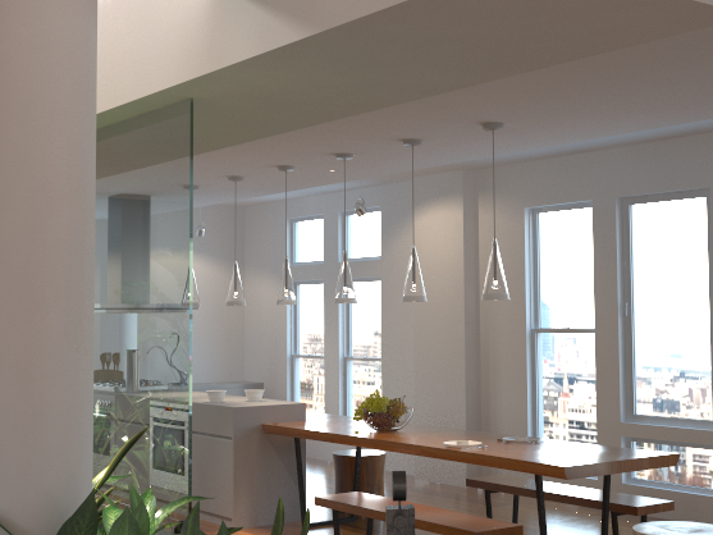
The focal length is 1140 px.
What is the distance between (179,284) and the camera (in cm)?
425

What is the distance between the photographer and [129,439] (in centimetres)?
428

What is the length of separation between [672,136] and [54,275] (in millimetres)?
5847

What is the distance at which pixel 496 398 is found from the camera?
9.53 meters

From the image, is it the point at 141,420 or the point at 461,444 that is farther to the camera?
the point at 461,444

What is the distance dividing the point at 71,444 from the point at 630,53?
2.81 meters

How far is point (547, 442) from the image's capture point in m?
6.70

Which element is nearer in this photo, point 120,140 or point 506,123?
point 120,140

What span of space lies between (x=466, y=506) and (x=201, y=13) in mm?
5721

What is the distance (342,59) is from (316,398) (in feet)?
27.9

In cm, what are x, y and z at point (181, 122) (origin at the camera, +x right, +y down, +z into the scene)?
(-66, -55, 427)

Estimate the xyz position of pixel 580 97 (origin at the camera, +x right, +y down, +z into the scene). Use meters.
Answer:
(1.11, -0.84, 5.61)

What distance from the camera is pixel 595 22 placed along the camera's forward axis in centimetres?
316

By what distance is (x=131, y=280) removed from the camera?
4599 mm

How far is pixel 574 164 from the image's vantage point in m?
8.86

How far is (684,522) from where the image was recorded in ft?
18.8

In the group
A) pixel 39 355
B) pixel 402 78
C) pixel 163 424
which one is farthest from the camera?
pixel 163 424

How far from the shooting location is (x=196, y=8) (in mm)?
3881

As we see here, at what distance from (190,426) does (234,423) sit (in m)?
3.74

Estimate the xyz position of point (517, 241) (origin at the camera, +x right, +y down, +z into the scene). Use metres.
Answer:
(1.33, -0.22, 9.36)

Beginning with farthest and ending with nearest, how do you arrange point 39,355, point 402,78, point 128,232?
point 128,232
point 402,78
point 39,355

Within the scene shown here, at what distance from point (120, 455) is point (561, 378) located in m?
5.41

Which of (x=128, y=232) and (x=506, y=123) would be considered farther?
(x=506, y=123)
